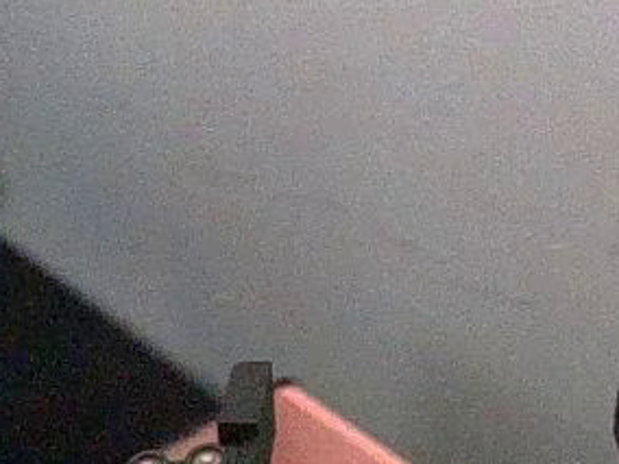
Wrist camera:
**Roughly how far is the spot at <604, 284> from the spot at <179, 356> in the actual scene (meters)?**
0.373

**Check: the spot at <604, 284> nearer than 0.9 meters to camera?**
Yes

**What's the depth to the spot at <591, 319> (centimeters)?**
39.1

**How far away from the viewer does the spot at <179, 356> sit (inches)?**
26.3

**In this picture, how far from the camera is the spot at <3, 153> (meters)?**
0.789

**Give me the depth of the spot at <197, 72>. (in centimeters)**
54.9

